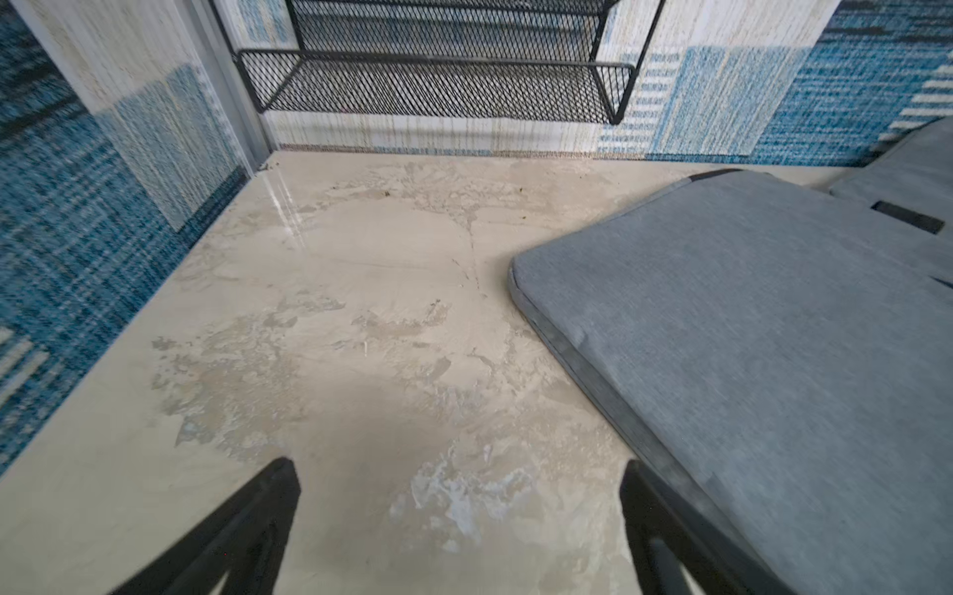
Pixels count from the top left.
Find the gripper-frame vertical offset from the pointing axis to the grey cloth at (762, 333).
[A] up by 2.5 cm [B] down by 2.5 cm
B
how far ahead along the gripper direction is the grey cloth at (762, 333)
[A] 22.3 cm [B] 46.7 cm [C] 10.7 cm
C
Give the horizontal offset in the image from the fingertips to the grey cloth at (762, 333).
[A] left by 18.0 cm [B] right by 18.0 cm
B
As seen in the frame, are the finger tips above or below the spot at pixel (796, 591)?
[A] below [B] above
B
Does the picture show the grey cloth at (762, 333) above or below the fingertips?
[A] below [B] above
B
